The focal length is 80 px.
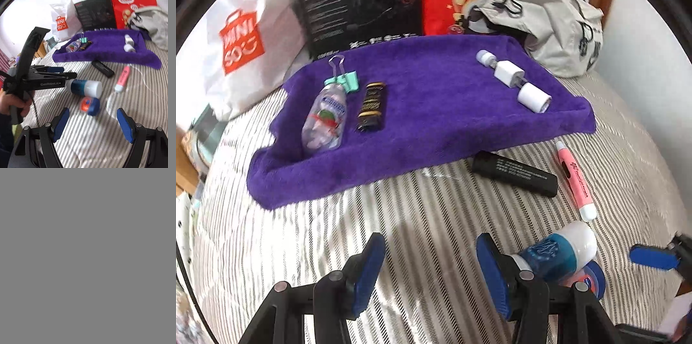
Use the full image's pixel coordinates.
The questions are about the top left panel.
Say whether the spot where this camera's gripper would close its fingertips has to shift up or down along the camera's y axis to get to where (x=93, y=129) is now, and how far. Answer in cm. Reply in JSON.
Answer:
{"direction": "down", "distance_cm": 4.3}

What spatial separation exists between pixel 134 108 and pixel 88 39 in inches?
14.74

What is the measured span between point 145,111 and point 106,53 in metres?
0.171

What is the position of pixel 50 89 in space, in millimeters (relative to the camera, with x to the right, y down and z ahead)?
(-110, 18, 244)

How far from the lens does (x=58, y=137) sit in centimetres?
6.7

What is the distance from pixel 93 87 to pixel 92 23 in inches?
16.91

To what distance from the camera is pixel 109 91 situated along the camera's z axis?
16.8 cm

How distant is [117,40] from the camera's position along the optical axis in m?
0.276

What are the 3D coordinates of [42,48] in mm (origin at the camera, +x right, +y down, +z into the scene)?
(-526, -443, 831)

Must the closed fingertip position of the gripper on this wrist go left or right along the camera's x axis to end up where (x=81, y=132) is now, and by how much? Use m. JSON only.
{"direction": "left", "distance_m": 0.023}

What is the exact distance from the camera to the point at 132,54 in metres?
0.161

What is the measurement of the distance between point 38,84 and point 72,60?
188mm

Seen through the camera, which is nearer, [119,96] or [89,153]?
[89,153]

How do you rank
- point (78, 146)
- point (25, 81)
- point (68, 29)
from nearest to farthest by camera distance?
point (25, 81), point (78, 146), point (68, 29)

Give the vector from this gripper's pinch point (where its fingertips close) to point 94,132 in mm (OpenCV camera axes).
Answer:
(1, 48, 2)

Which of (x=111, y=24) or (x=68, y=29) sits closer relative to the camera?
(x=111, y=24)

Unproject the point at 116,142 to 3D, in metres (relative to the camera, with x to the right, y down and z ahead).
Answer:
(0.053, 0.102, 0.103)

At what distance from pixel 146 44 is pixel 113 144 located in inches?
14.01

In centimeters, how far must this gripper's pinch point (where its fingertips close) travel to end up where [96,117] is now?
2.9

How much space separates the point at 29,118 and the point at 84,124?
0.695ft

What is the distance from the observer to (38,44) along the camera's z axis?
0.338 feet

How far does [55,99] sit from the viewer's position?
21.0 cm

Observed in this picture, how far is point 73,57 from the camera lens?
26.6 centimetres

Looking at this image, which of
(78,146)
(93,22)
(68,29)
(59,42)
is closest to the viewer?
(78,146)

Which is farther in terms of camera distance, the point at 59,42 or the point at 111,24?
the point at 59,42

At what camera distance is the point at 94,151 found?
106mm

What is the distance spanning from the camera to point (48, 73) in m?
0.147
